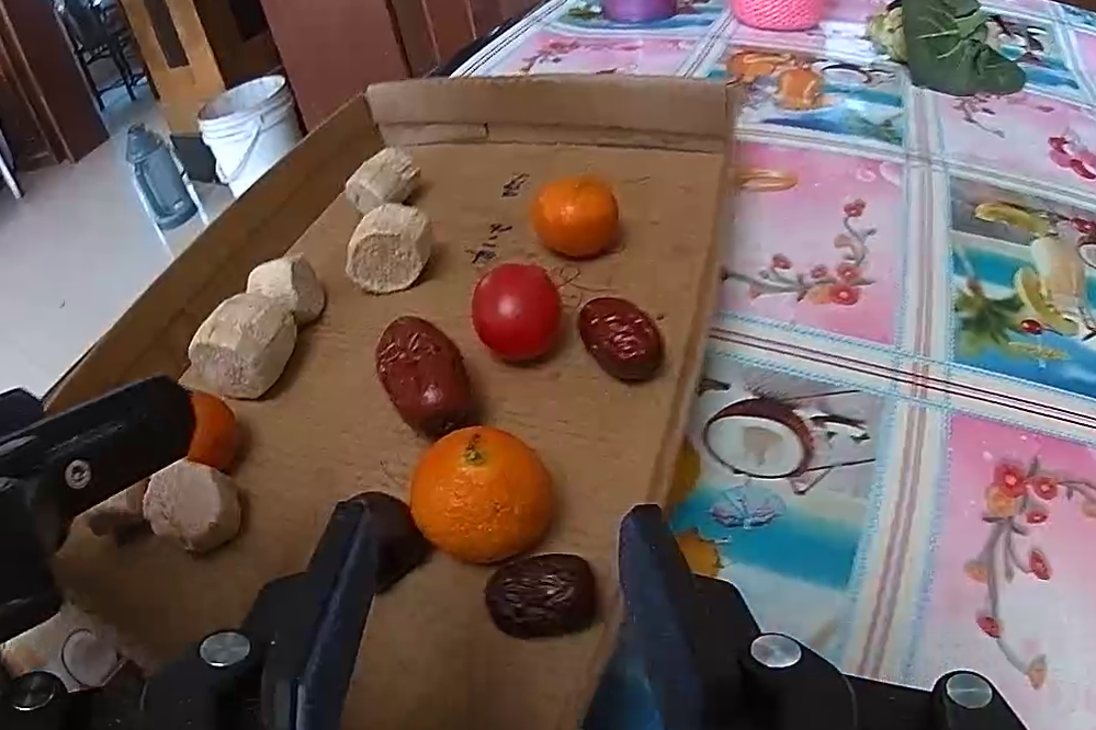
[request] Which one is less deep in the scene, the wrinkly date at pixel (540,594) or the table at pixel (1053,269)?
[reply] The wrinkly date is nearer.
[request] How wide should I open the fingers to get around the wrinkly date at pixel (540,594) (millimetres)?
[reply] I'd estimate 27 millimetres.
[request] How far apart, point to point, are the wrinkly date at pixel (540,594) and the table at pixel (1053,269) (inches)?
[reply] I'd say 9.7 inches.
